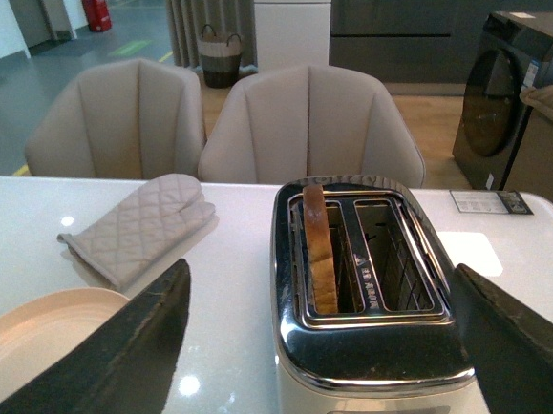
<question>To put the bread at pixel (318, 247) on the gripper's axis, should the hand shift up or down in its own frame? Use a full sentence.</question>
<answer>To aim directly at the bread at pixel (318, 247), the end effector must shift, in its own frame, down.</answer>
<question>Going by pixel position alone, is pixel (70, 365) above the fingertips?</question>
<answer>No.</answer>
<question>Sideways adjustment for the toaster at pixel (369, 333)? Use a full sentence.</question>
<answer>Centering the tool tip on the toaster at pixel (369, 333) calls for a sideways translation of 4.8 centimetres right.</answer>
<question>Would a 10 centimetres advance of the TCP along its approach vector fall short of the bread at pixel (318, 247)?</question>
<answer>yes</answer>
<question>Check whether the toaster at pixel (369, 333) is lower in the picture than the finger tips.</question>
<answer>Yes.</answer>
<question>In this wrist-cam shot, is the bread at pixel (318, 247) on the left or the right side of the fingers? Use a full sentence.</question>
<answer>To bring the tool in line with the bread at pixel (318, 247), nudge it right.</answer>
